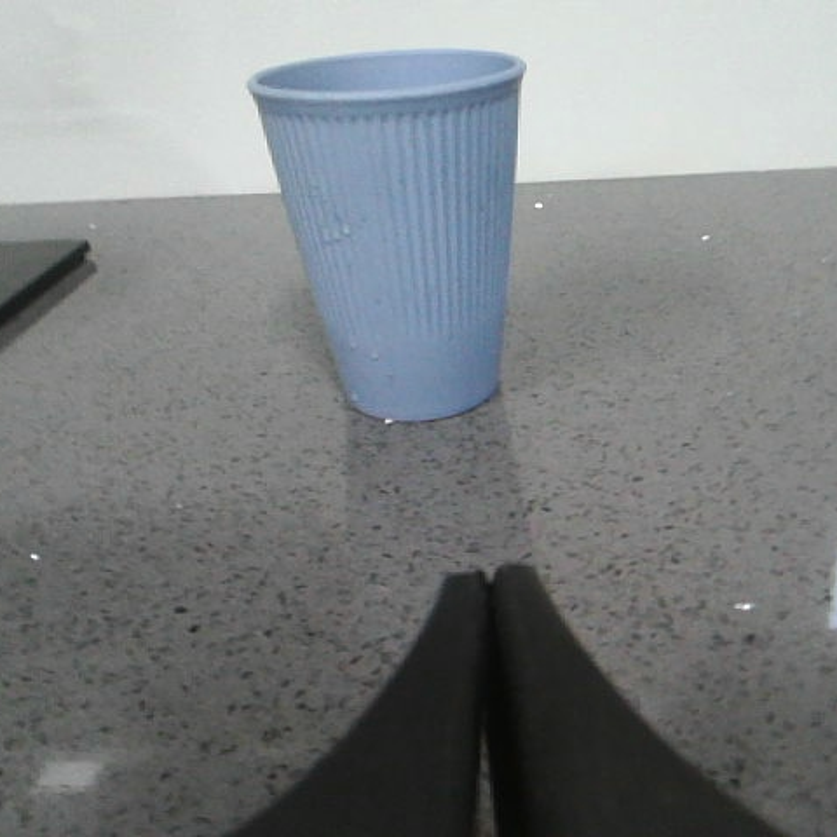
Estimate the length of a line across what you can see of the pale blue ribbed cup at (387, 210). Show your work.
True size: about 12.3 cm
Edges: (387, 53), (387, 417)
Size in pixels = 417 - 53 = 364 px
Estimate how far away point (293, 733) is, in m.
0.18
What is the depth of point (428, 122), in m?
0.23
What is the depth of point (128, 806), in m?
0.17
